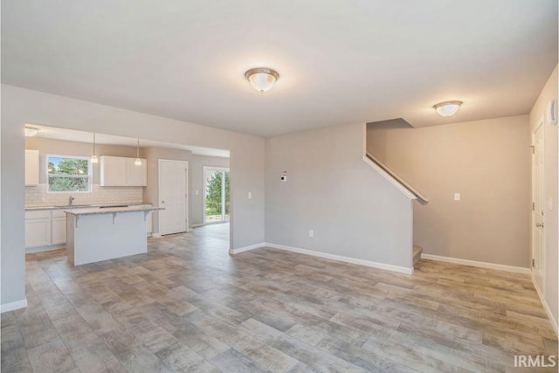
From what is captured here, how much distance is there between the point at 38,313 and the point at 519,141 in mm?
6826

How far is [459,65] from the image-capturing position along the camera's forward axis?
2.45m

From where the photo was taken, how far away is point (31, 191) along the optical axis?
5941mm

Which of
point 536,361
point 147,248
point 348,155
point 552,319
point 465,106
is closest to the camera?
point 536,361

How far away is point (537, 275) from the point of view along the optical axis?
11.6 ft

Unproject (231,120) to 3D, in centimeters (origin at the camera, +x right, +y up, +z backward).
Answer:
(-78, 109, -443)

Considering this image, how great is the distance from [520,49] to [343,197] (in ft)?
10.3

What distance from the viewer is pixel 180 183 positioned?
311 inches

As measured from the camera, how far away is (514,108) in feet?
12.6

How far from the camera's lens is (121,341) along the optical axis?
237 centimetres

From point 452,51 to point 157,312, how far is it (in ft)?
12.3

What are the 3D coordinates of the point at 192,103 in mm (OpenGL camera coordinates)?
(-1150, 1098, -3561)

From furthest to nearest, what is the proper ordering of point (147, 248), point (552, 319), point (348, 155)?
point (147, 248), point (348, 155), point (552, 319)

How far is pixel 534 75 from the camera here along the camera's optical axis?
8.75 ft

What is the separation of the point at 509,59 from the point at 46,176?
8275mm

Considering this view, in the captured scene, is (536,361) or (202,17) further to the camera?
(536,361)

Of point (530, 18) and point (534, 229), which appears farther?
point (534, 229)

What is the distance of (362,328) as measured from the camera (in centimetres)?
259

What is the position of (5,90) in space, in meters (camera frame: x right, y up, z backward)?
(-2.95, 1.04, -2.90)

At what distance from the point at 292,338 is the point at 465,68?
297cm

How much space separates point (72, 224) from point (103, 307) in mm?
2620

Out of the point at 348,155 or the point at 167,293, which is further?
the point at 348,155

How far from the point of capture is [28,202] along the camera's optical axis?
19.4 ft
